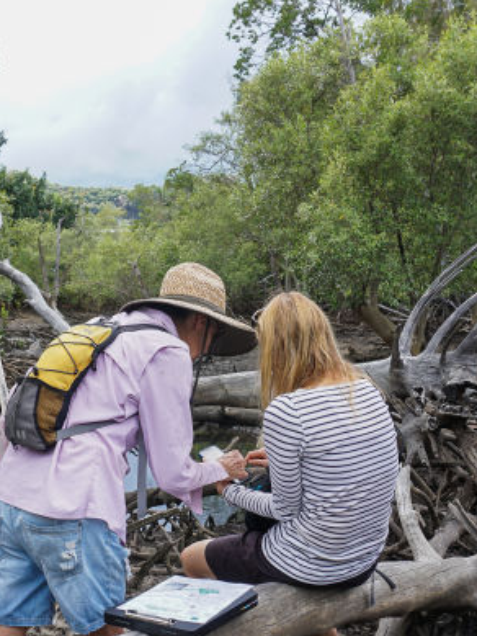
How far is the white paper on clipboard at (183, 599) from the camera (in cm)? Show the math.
Endpoints: (122, 603), (254, 603)
Real size ~ 37.2 cm
Size in the image = 254 - 122 = 132 px
Focal length ~ 630 px
Distance from the camera = focal length * real size / size in the image = 630 * 37.2 / 132 = 177.5 cm
